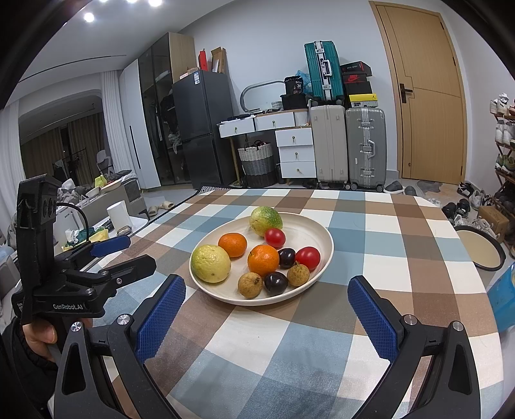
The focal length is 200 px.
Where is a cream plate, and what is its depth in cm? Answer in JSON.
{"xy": [303, 231], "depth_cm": 31.3}
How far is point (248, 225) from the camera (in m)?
0.349
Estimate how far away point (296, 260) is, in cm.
23.1
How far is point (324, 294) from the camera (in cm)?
20.6
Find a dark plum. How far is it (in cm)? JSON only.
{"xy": [276, 282], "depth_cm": 20.5}
